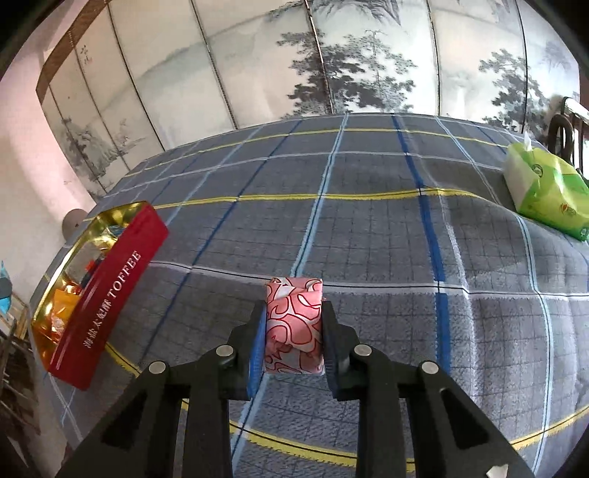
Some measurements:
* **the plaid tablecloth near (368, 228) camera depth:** 18.1 cm.
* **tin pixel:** (107, 298)
